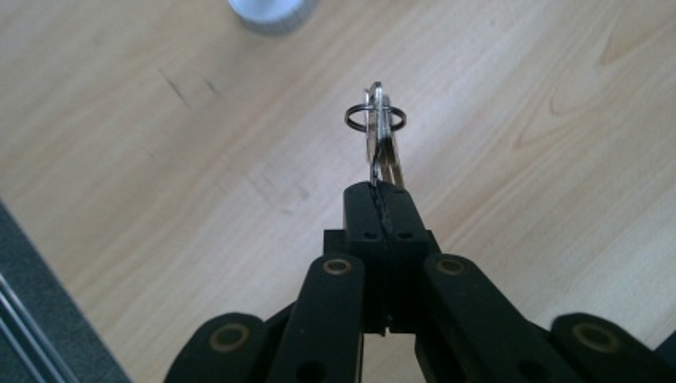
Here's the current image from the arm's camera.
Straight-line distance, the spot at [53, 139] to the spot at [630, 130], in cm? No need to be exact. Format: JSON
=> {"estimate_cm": 38}
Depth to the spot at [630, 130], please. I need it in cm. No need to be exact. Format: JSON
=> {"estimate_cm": 20}
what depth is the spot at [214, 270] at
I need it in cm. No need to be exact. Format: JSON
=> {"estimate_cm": 22}
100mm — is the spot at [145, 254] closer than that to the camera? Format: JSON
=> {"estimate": false}
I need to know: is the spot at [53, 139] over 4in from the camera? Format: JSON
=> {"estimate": true}
